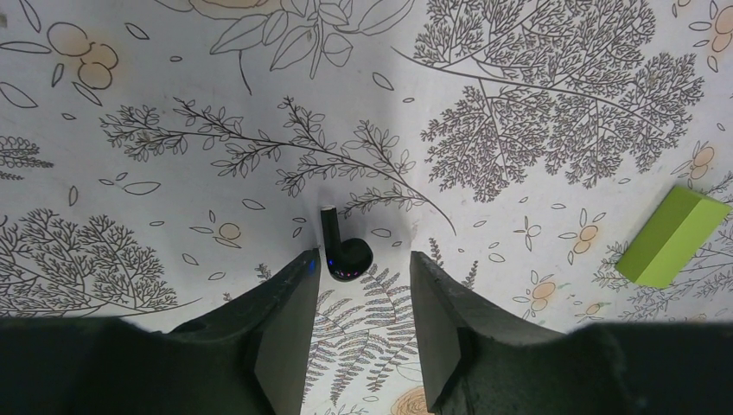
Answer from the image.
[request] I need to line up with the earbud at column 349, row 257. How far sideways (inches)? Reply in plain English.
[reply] For the earbud at column 349, row 257: 0.2 in to the left.
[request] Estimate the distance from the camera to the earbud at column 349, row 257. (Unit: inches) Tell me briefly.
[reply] Depth: 5.8 in.
